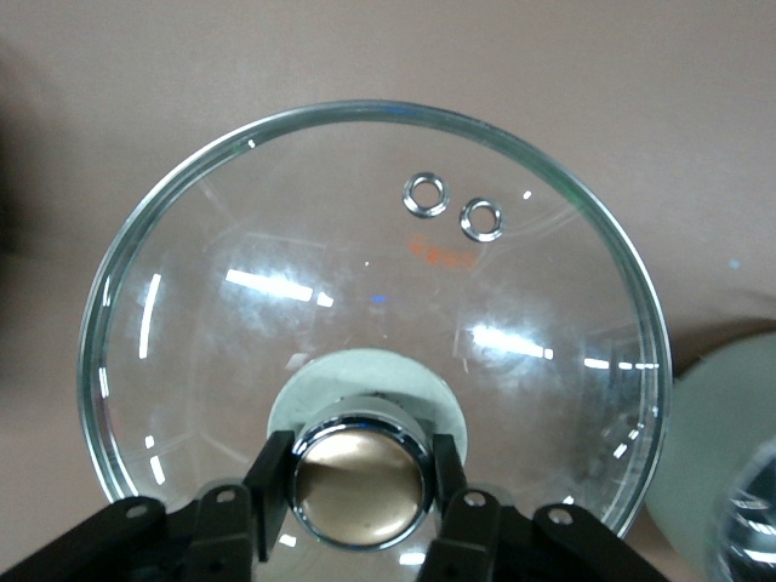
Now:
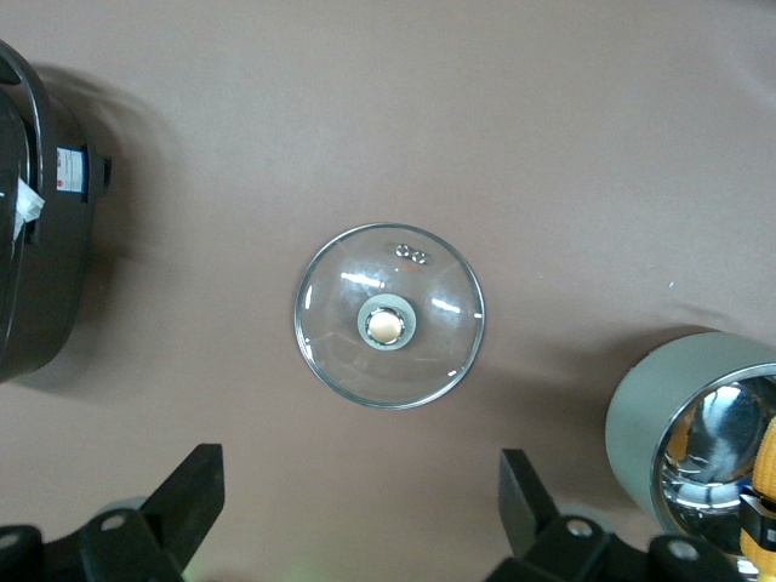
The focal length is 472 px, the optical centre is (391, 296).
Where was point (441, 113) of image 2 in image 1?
[406, 34]
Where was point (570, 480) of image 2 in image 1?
hidden
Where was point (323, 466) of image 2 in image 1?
hidden
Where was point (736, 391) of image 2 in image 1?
out of view
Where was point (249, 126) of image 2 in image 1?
[145, 68]
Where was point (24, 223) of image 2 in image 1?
out of view
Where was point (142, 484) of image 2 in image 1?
[66, 525]
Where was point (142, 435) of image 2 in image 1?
[59, 469]
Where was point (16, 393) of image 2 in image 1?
out of view
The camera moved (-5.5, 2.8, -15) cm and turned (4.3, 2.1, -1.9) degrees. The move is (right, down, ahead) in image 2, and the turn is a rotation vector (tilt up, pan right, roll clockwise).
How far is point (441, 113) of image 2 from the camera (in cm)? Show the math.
In image 1: (406, 34)
Lens distortion: small
Corrected for the turn = (406, 34) rotated by (-4.3, -2.1, 1.9) degrees = (396, 79)
Disparity in x = 396 - 441 = -45 px
Pixels from centre = 396 - 391 = 5 px
Depth = (focal length * move right - pixels from centre * move ahead) / disparity = (472 * (-5.5) - 5 * (-15)) / (-45) = (-2596 - (-75)) / (-45) = -2521 / (-45) = 56.0 cm
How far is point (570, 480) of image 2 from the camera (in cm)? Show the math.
In image 1: hidden, so can't triangulate
Depth by eye ≈ 62.3 cm
